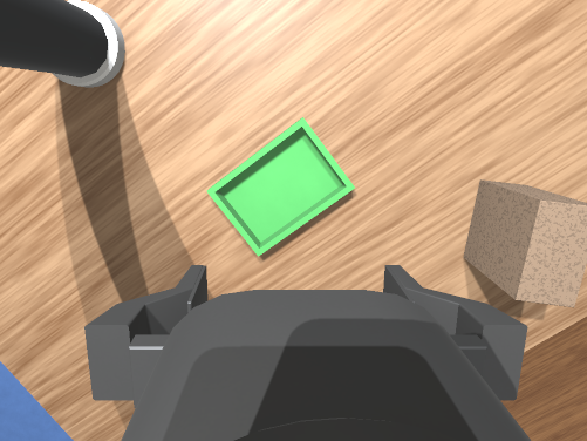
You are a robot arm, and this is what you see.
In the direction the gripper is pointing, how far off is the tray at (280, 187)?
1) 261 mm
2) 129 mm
1

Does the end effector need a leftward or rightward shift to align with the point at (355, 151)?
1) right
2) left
1

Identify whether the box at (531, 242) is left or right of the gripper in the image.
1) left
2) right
2

